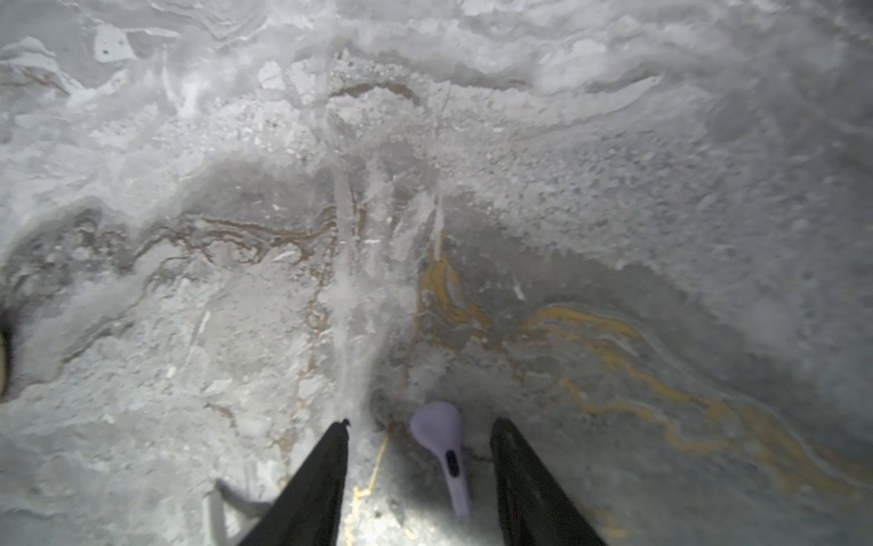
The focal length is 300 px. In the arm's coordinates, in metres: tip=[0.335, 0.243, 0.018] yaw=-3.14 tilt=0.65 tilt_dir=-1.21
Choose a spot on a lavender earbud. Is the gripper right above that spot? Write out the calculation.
Lavender earbud: at (445, 448)
Spot straight below the gripper: (424, 427)
Error right in the image: about 0.008 m
Error up in the image: about -0.005 m
Image right, in the arm's axes = (cos(yaw), sin(yaw)) = (cos(-3.14), sin(-3.14)) = (-1.000, -0.002)
Image up, in the arm's axes = (-sin(yaw), cos(yaw)) = (0.002, -1.000)
Move = error right * image right + error up * image up = 0.008 * (-1.000, -0.002) + (-0.005) * (0.002, -1.000) = (-0.008, 0.005) m
New position = tip + move = (0.335, 0.243) + (-0.008, 0.005) = (0.327, 0.248) m
Distance to move = sqrt((-0.008)^2 + 0.005^2) = 0.009 m
Lined up (within 0.02 m)? 0.009 < 0.02, so yes
